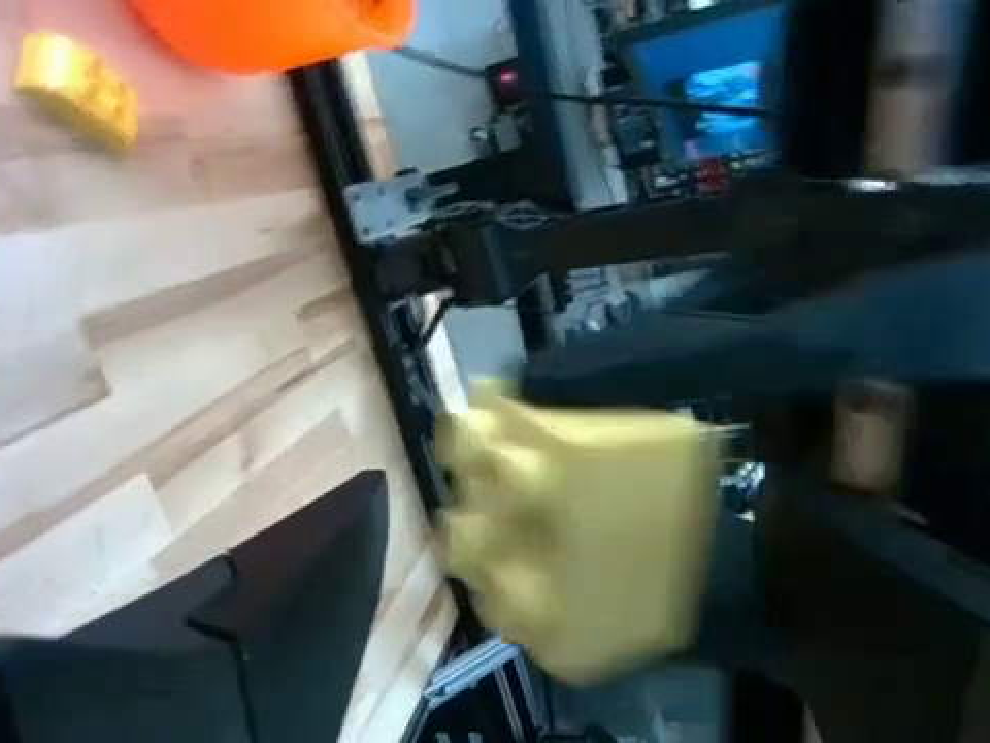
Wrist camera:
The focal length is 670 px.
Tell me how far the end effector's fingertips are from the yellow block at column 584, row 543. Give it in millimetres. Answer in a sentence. The Euclidean distance from the gripper fingertips to the yellow block at column 584, row 543 is 29 mm.
